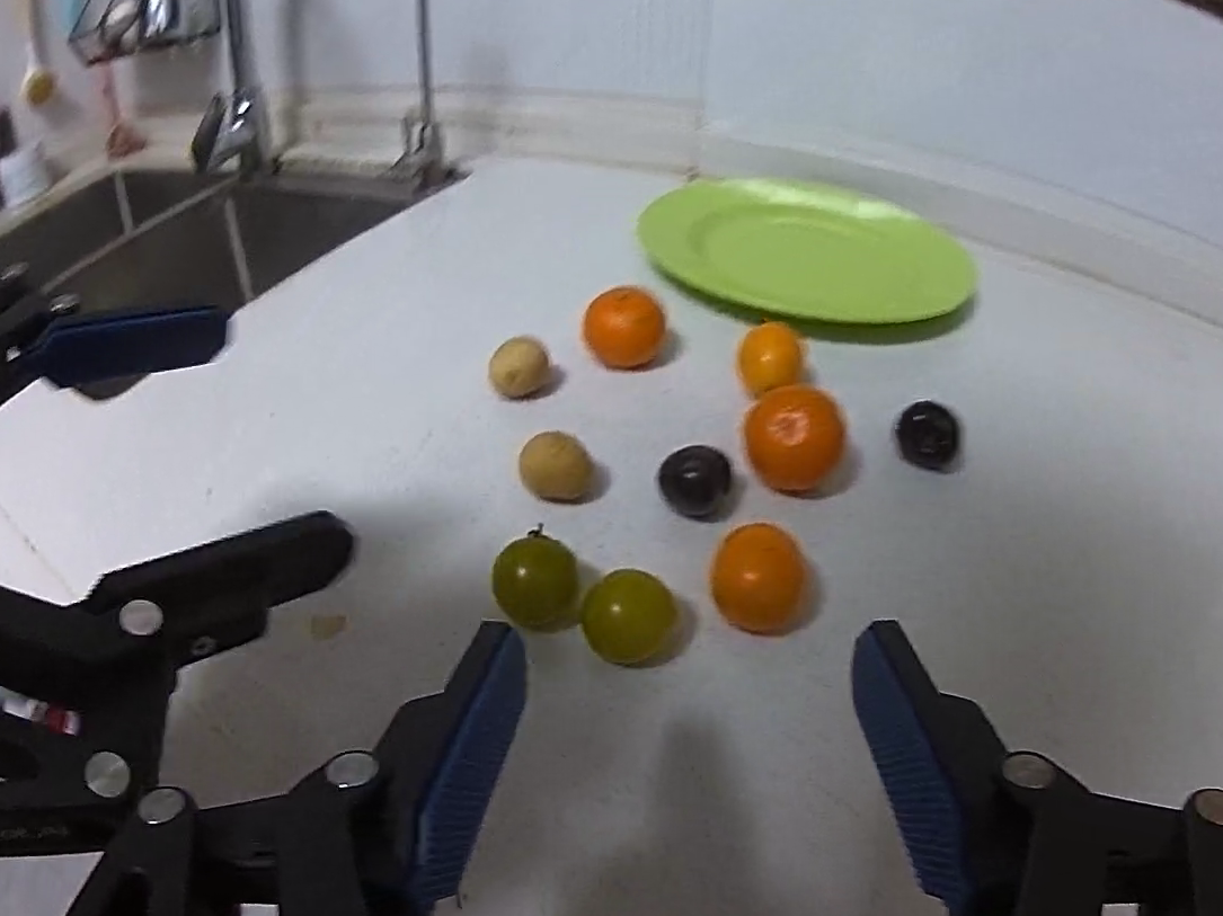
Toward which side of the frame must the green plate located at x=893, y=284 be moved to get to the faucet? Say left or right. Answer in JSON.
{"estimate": "left"}
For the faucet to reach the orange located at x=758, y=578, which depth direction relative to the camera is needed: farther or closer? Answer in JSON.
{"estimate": "closer"}
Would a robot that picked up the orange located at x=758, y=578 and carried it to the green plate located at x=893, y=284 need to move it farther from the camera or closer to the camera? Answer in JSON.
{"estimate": "farther"}
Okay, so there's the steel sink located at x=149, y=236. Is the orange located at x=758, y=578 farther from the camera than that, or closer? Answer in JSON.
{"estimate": "closer"}
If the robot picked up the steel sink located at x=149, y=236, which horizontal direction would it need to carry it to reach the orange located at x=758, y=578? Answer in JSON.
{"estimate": "right"}
